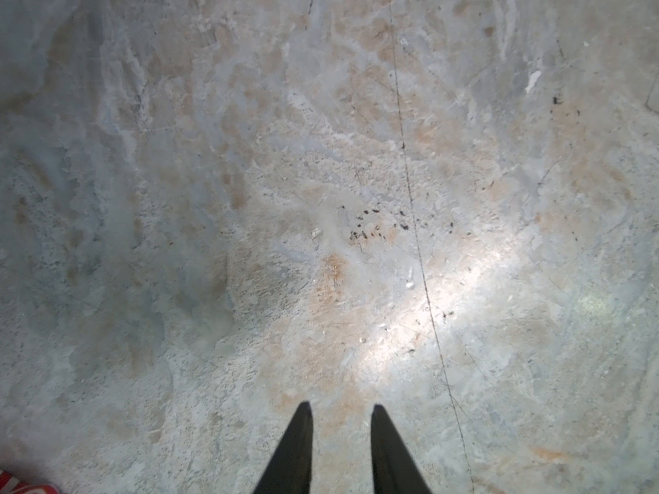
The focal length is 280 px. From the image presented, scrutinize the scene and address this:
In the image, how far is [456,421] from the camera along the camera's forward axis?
0.554 ft

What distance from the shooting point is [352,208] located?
147 millimetres

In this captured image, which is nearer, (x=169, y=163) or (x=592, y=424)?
(x=169, y=163)

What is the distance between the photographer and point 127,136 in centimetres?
13.6

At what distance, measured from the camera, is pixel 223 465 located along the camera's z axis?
0.16 m

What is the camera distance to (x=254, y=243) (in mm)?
146

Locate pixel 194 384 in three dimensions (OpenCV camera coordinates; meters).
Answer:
(-0.073, 0.070, 0.155)

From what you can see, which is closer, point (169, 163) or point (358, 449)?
point (169, 163)

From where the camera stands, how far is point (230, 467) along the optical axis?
16.3cm

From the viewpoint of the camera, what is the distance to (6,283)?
5.59 inches

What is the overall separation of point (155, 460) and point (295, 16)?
0.754 feet

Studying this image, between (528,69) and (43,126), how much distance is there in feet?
0.77

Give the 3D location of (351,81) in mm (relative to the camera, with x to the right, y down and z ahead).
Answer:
(11, -75, 138)

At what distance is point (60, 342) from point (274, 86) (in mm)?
162

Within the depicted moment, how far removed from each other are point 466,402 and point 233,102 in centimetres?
20.4

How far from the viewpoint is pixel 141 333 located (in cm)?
14.9

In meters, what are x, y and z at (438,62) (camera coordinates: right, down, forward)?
(0.054, -0.086, 0.139)

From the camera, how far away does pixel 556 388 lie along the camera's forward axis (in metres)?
0.17

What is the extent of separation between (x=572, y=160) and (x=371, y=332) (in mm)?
142

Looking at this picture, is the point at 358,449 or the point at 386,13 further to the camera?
the point at 358,449
